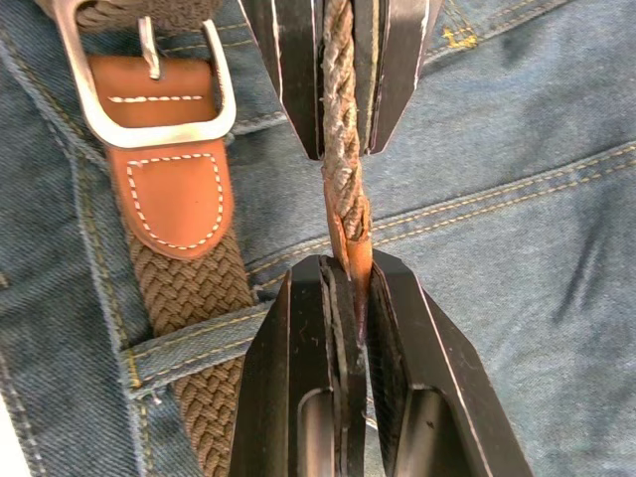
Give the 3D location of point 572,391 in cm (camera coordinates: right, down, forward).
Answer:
(11.3, 7.0, 17.0)

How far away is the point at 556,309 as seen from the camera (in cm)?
17.4

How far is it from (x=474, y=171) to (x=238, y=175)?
105mm

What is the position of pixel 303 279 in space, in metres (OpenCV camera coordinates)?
(-0.003, 0.009, 0.078)

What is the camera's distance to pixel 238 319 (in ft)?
0.409

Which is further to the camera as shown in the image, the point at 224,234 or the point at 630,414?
the point at 630,414

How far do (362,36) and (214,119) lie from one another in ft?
0.223

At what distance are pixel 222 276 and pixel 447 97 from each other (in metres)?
0.124

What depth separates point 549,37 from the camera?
0.178 m

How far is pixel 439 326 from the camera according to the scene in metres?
0.067

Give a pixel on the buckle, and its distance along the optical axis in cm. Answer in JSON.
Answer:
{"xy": [149, 130], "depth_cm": 11.4}

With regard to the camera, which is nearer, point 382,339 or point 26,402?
point 382,339

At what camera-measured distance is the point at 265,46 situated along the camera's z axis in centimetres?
7.3

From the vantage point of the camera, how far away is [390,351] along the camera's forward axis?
0.217 feet

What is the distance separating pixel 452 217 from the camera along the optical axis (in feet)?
0.559

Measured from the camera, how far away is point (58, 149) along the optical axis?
0.126 metres

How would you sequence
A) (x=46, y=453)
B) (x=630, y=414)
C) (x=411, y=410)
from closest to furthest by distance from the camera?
(x=411, y=410), (x=46, y=453), (x=630, y=414)

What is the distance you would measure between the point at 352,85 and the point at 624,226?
16.0 cm
